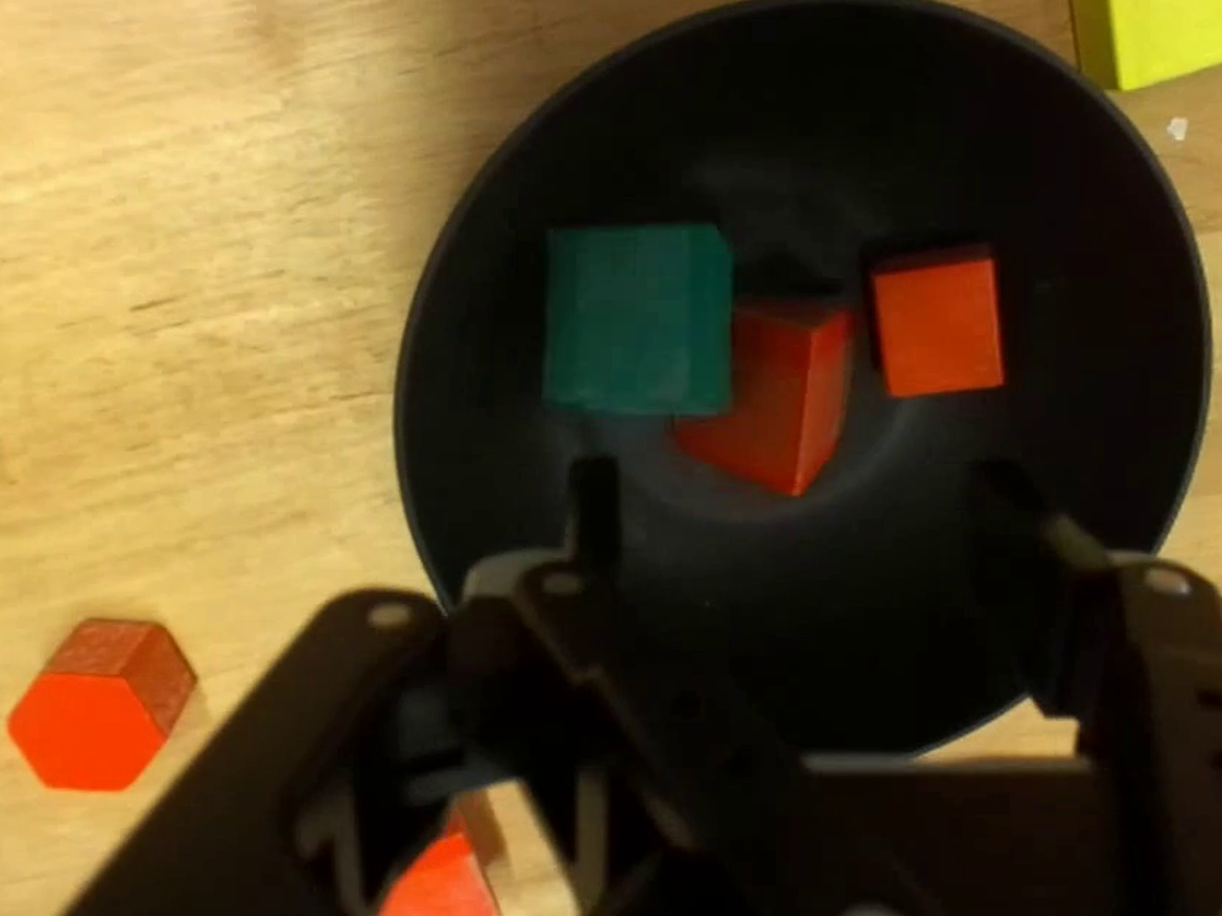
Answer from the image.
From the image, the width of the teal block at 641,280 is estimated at 42 mm.
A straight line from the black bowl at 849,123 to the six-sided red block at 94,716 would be 235 mm long.
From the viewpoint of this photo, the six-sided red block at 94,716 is 269 mm away.
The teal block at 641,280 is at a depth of 234 mm.
